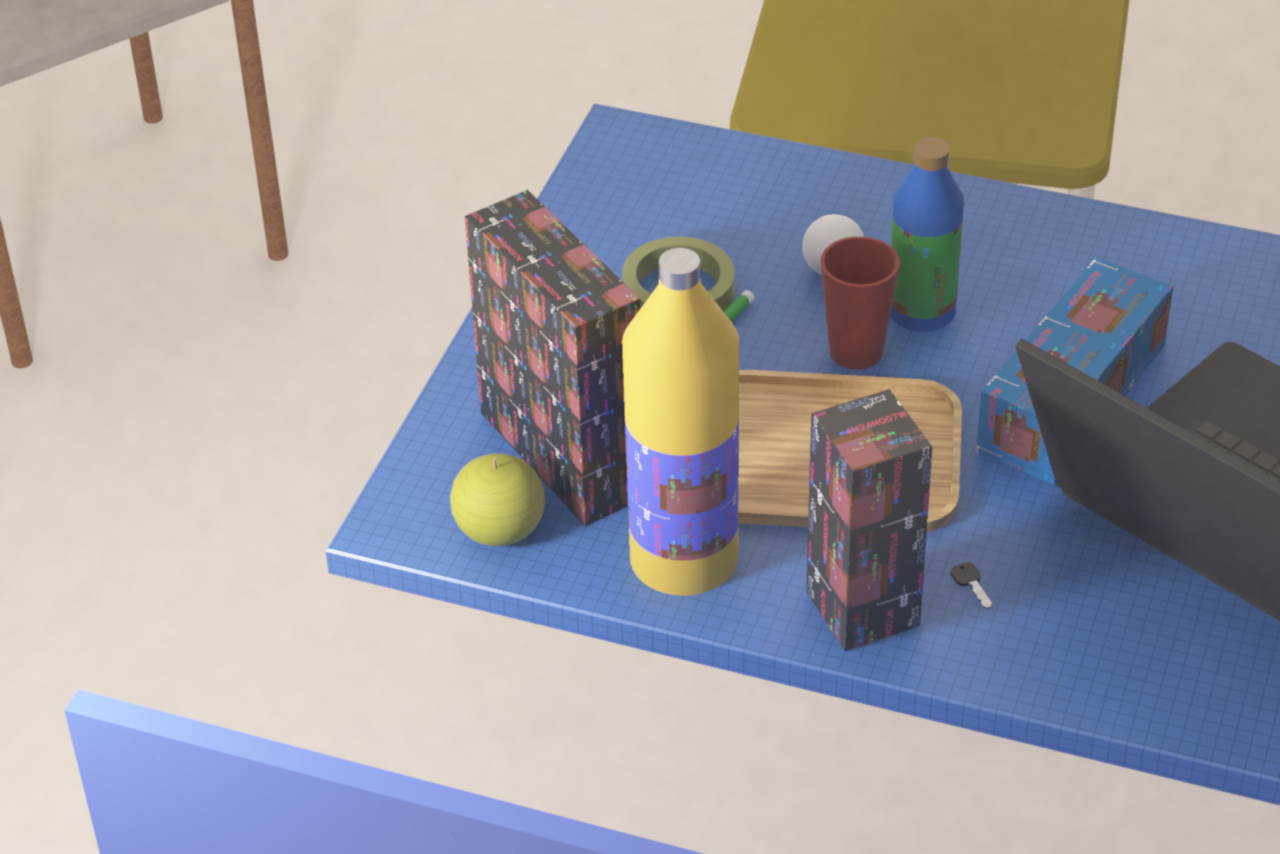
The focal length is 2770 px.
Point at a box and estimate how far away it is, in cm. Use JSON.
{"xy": [867, 518], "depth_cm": 208.2}
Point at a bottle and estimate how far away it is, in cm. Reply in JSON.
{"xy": [682, 433], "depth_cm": 210.2}
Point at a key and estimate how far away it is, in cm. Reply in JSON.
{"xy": [971, 579], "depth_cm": 222.4}
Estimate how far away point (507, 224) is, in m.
2.226
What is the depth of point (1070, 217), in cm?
256.3
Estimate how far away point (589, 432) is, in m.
2.215
